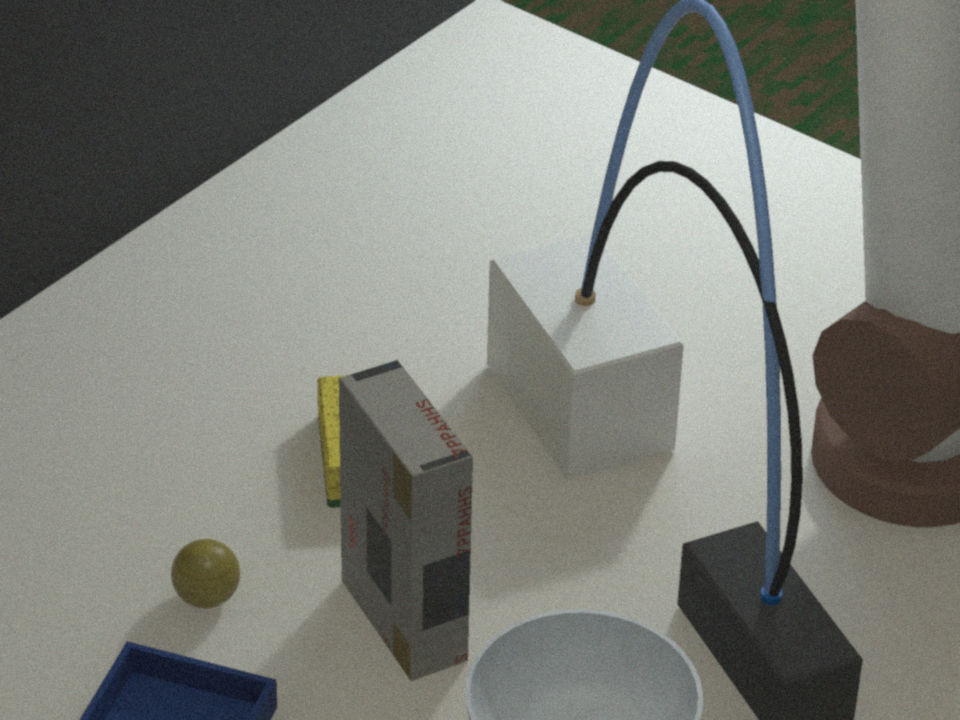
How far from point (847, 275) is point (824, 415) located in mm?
201

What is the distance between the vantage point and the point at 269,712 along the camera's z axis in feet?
5.67

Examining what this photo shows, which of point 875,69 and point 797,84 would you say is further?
point 797,84

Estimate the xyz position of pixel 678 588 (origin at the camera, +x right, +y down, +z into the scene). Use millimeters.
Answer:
(123, 141, 1804)

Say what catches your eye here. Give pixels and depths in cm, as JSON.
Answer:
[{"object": "box", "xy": [405, 518], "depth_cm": 168.5}]

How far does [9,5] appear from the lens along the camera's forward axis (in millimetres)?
1891

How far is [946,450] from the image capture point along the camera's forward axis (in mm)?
1868

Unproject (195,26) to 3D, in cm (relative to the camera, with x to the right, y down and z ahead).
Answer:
(-20.1, -23.5, 206.0)

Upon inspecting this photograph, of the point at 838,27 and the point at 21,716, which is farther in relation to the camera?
the point at 838,27

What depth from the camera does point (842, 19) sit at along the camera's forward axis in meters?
3.68

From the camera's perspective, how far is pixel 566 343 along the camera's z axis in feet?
6.12

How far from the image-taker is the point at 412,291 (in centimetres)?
205.3

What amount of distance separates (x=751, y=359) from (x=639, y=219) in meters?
0.17

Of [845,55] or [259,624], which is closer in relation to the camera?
[259,624]

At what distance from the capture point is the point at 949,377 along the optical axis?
5.911 ft

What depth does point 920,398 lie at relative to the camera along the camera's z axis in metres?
1.81

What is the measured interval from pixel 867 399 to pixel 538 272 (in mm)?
236

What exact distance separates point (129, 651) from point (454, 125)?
2.017 ft
